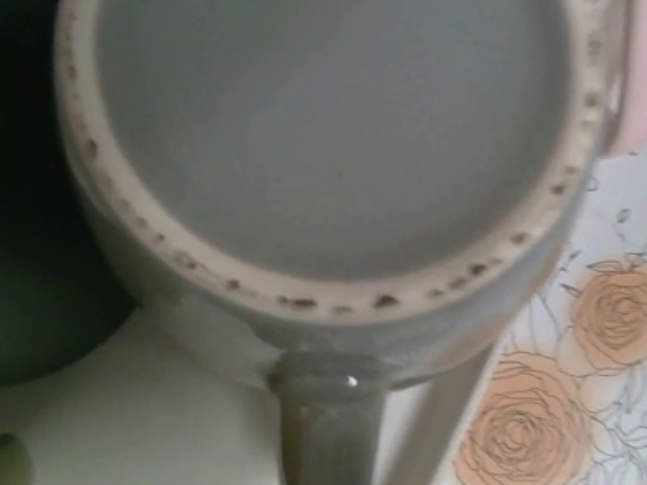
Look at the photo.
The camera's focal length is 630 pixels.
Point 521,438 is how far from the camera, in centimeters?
Seen from the camera, point 521,438 lies at a depth of 15.9 centimeters.
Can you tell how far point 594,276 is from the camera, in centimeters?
Looking through the camera, point 594,276 is about 16.4 centimeters away.
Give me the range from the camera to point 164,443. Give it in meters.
Point 164,443 sits 0.157 meters from the camera.
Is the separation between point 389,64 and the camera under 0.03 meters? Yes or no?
No.
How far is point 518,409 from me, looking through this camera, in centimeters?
The distance from the camera to point 518,409 is 16.0 centimeters.
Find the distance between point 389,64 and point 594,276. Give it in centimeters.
As the crow flies, point 389,64 to point 594,276 is 12.4 centimeters.
